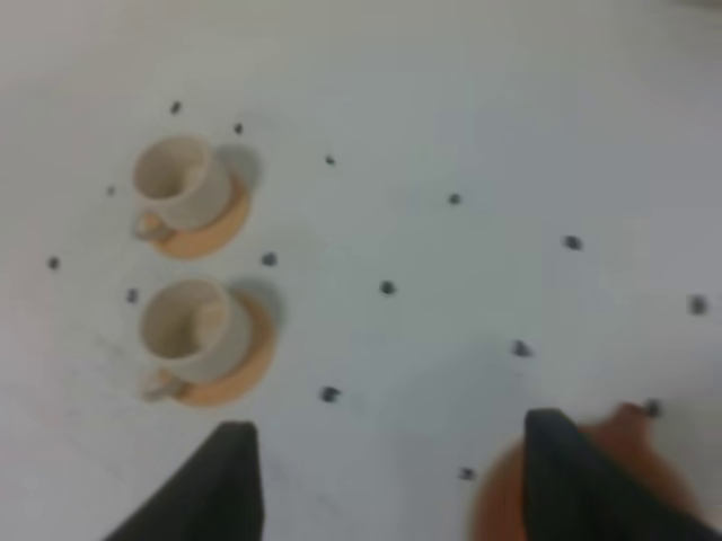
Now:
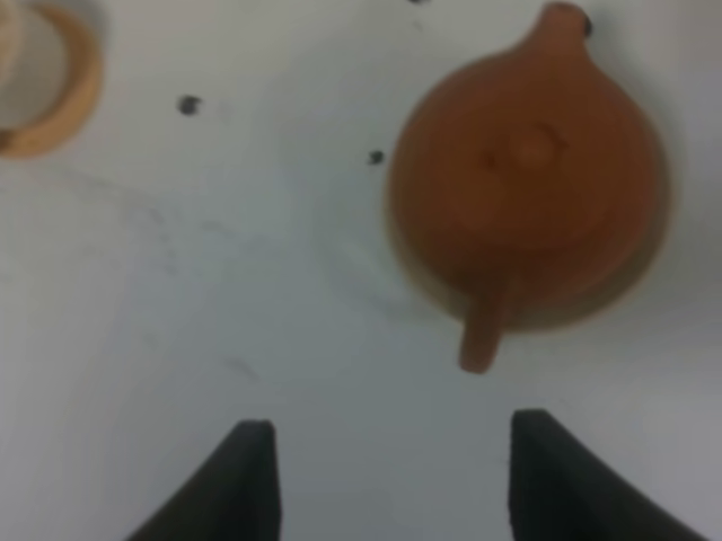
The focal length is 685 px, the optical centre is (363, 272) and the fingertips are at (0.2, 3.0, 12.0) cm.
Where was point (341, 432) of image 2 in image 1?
out of view
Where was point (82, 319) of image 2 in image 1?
out of view
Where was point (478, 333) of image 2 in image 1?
out of view
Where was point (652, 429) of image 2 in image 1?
out of view
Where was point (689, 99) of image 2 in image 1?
out of view
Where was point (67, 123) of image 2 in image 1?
[236, 386]
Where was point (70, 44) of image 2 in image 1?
[255, 326]
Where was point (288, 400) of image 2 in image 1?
out of view
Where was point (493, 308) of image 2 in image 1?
out of view
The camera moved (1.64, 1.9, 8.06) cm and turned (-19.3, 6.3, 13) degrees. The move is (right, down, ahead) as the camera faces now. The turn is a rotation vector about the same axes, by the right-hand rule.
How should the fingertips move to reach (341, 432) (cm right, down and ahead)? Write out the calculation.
Same point in image 1: out of view, so can't triangulate
Depth by eye ≈ 28.0 cm
Right of the camera = (x - centre x) · depth / focal length = (341 - 363) · 28.0 / 685 = -0.9 cm
Down from the camera = (y - centre y) · depth / focal length = (432 - 272) · 28.0 / 685 = 6.5 cm
Offset = (right, down, depth) - fingertips = (-0.9, 6.5, 28.0) - (0.2, 3.0, 12.0) = (-1.1, 3.5, 16.0) cm
Between the fingers? no
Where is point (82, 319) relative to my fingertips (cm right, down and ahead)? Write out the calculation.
Same point in image 1: out of view, so can't triangulate
Depth by eye ≈ 30.1 cm
Right of the camera ≈ -12.2 cm
Down from the camera ≈ 2.0 cm
Offset = (right, down, depth) - fingertips = (-12.2, 2.0, 30.1) - (0.2, 3.0, 12.0) = (-12.4, -1.0, 18.1) cm
Between the fingers? no
